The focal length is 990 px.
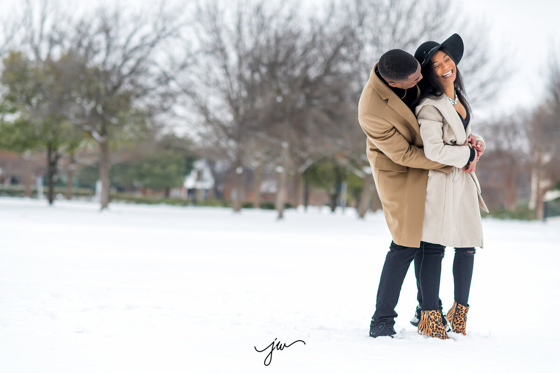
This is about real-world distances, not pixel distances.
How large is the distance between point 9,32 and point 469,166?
39288 mm

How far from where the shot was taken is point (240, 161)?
43437 mm

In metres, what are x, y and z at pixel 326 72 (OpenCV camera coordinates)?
(1.72, -4.21, 36.44)

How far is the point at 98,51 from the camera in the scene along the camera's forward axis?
3625 centimetres

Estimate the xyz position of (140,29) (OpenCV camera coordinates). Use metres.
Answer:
(-5.23, -5.90, 37.19)

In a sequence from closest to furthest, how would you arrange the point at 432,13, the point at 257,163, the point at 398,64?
1. the point at 398,64
2. the point at 432,13
3. the point at 257,163

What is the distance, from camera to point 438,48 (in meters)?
5.55

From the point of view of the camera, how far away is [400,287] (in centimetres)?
564

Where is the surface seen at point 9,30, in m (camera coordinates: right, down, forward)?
(-11.53, -6.67, 42.25)

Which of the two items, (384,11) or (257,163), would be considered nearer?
(384,11)

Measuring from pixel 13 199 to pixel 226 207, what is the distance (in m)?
13.0

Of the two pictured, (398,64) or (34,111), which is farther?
(34,111)

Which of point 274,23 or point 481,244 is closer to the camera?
point 481,244

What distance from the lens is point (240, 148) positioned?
138ft

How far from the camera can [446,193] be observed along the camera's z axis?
551 centimetres

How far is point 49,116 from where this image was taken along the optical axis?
124ft

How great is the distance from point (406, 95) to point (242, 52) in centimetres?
3385

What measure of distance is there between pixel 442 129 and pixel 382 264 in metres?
8.29

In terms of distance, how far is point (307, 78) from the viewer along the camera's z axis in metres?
37.2

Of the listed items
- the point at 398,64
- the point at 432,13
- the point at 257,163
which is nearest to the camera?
the point at 398,64

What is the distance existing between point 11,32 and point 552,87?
73.2 ft

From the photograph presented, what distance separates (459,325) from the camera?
5.71 metres

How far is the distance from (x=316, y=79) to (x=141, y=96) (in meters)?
6.55
